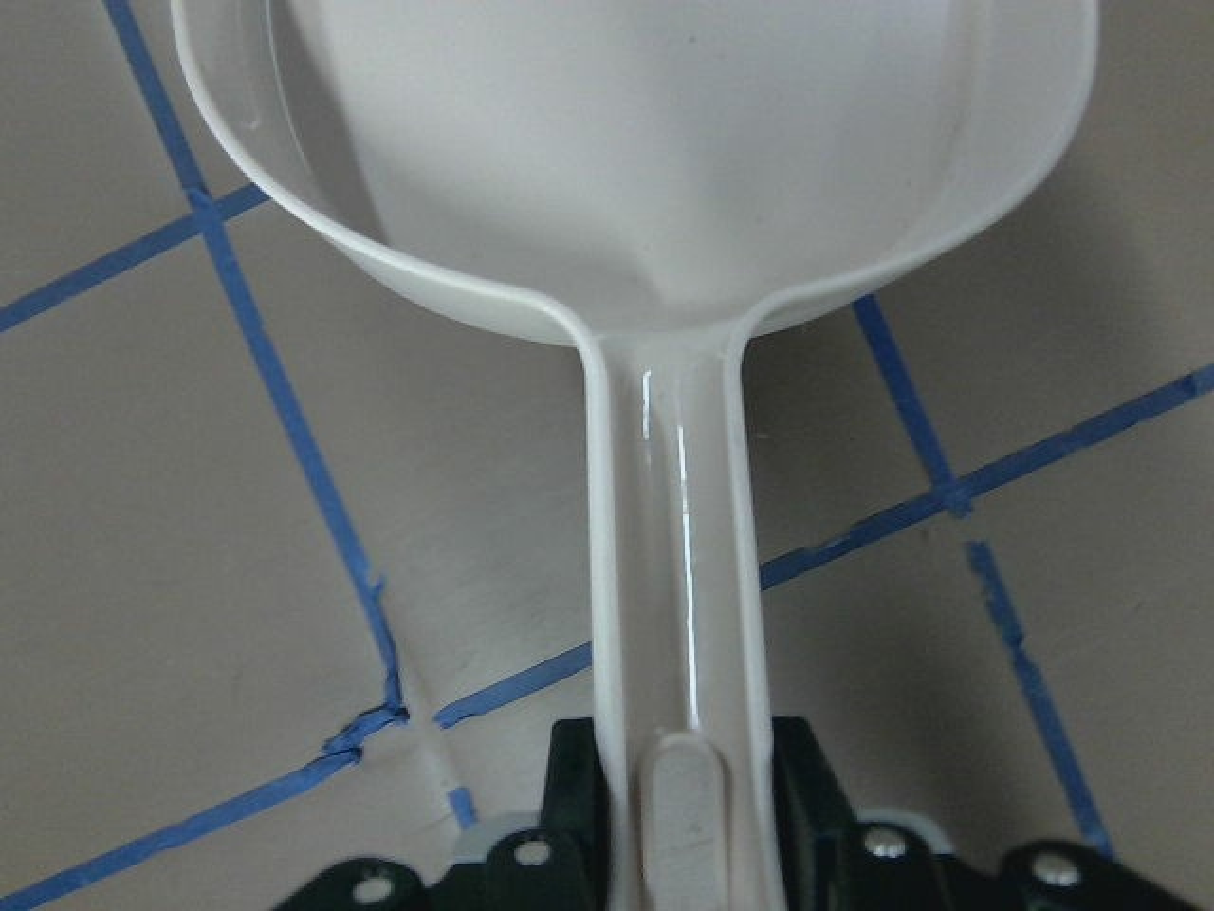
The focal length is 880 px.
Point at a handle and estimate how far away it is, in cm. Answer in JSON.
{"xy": [680, 669], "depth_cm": 15.5}
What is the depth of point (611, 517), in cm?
15.4
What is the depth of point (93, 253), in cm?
38.3
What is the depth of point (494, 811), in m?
0.379
